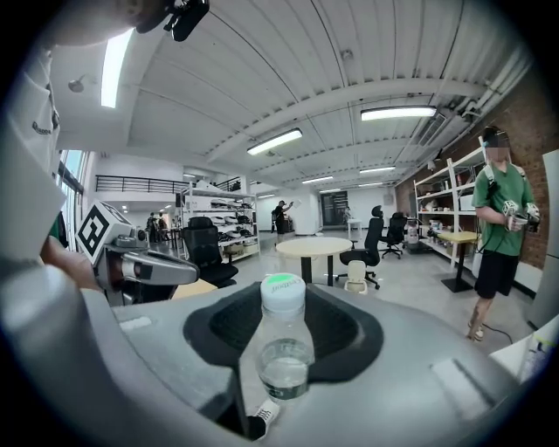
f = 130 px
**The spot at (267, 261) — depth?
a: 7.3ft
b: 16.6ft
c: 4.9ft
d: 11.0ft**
d

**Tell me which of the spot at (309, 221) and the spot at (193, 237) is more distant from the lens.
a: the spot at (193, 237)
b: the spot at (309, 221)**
b

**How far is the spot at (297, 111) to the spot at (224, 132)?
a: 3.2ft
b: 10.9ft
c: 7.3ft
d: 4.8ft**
d

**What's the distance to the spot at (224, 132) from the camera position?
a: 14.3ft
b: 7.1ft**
b

